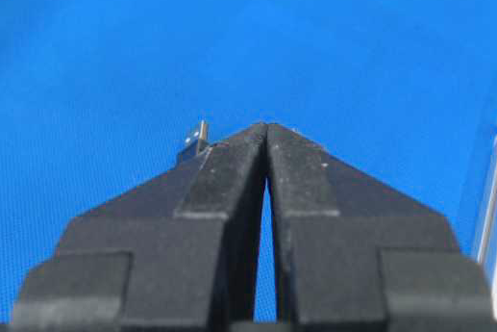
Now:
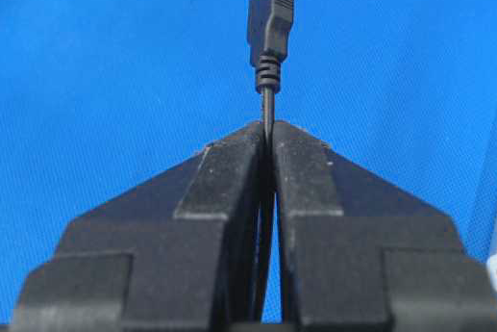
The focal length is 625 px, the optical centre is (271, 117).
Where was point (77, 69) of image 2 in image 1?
[58, 138]
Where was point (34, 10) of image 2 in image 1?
[26, 81]
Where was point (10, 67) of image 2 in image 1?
out of view
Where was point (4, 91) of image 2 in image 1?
out of view
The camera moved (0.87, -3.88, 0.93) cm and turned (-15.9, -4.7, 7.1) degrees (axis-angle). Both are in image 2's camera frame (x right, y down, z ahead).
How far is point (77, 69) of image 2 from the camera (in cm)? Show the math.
In image 1: (58, 138)
Lens distortion: small
Corrected for the turn = (58, 138) rotated by (15.9, 4.7, -7.1) degrees = (103, -13)
Parallax in y = -13 - 69 = -82 px
Pixels from centre = -13 - 117 = -130 px
Depth = (focal length * move down - pixels from centre * move ahead) / parallax = (625 * (-3.88) - (-130) * 0.93) / (-82) = (-2425 - (-120.9)) / (-82) = -2304.1 / (-82) = 28.1 cm
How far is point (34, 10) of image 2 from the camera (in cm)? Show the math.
In image 1: (26, 81)
Lens distortion: small
Corrected for the turn = (26, 81) rotated by (15.9, 4.7, -7.1) degrees = (60, -67)
Parallax in y = -67 - 10 = -77 px
Pixels from centre = -67 - 117 = -184 px
Depth = (focal length * move down - pixels from centre * move ahead) / parallax = (625 * (-3.88) - (-184) * 0.93) / (-77) = (-2425 - (-171.12)) / (-77) = -2253.88 / (-77) = 29.3 cm
